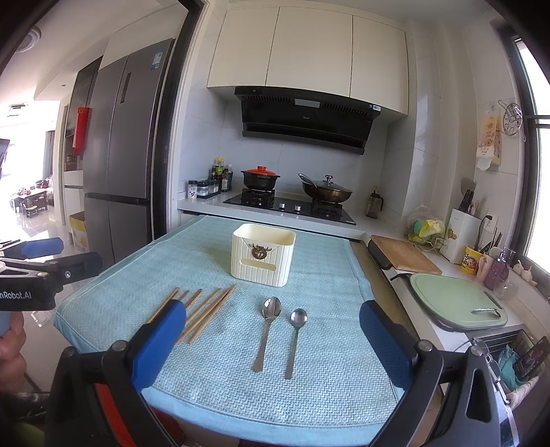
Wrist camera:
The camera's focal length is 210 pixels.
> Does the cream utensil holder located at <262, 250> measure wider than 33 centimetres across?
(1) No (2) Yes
(1) No
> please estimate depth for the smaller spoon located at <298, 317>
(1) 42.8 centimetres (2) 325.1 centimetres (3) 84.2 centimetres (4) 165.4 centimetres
(1) 42.8 centimetres
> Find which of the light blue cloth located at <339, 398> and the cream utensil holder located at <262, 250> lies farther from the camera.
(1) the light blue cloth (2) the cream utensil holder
(2) the cream utensil holder
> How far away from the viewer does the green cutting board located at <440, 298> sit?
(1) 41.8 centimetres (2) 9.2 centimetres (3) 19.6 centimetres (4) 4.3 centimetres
(1) 41.8 centimetres
